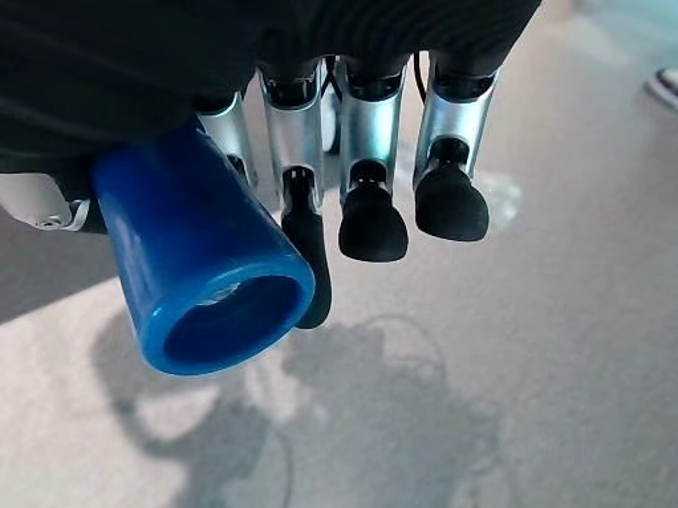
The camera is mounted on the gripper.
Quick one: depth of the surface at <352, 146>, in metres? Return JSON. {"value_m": 0.14}
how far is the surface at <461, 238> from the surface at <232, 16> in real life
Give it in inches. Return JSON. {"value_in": 4}
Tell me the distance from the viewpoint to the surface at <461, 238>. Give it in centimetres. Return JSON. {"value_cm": 13}
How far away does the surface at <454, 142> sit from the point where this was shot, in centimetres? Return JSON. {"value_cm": 14}
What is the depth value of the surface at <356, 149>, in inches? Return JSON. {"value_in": 6}
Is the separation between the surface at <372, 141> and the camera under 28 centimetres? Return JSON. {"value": true}
